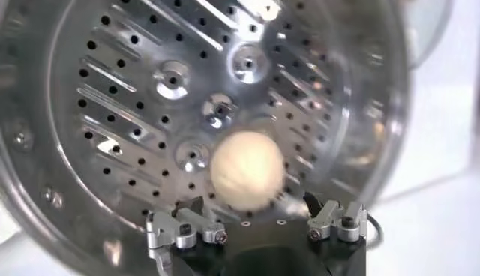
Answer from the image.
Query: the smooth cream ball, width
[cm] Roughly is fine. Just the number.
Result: 7
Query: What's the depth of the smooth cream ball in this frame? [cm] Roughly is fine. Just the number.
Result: 21
